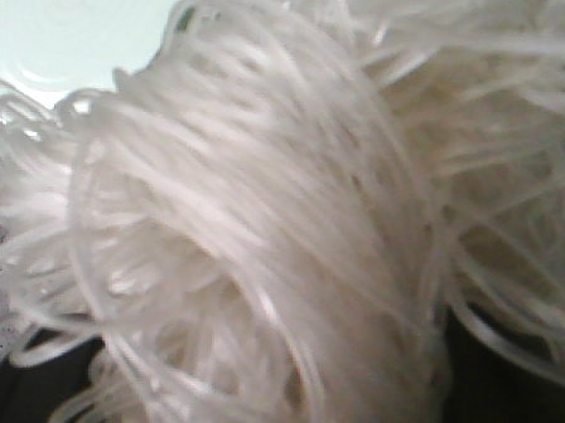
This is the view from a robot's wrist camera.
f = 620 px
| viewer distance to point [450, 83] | 10.0 cm |
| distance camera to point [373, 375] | 7.8 cm |
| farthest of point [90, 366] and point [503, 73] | Point [503, 73] |
